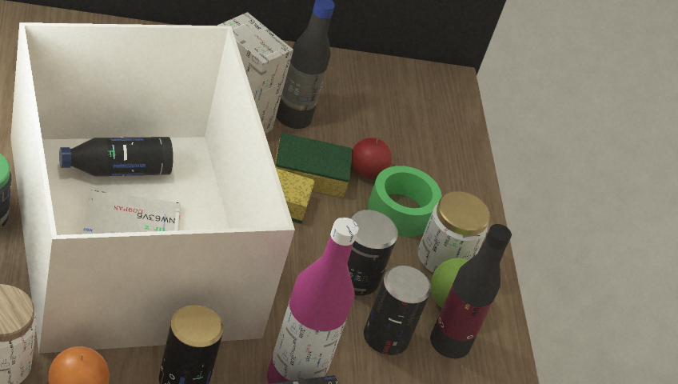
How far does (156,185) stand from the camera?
6.438 ft

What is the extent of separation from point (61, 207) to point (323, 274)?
479 mm

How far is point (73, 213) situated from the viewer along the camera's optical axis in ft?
6.19

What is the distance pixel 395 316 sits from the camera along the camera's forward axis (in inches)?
69.92

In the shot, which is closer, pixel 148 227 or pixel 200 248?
pixel 200 248

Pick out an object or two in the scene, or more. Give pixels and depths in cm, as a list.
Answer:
- can (396, 310): 176.7 cm

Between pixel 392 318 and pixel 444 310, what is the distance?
0.09 m

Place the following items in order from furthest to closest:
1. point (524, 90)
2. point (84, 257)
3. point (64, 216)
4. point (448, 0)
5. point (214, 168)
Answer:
point (524, 90) > point (448, 0) > point (214, 168) > point (64, 216) > point (84, 257)

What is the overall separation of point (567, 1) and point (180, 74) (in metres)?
2.11

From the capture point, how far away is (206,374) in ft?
5.50

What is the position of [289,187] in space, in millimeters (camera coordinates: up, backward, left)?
(7, -1969, 74)

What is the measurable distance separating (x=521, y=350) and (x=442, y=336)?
0.14 m

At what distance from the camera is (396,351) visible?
1830 mm

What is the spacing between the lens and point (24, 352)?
1.62 meters

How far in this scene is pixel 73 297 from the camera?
1643 mm

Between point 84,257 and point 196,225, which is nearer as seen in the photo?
point 84,257

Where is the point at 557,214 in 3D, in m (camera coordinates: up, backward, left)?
(-0.053, -3.169, -0.524)

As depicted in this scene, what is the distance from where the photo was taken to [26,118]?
1.76 m
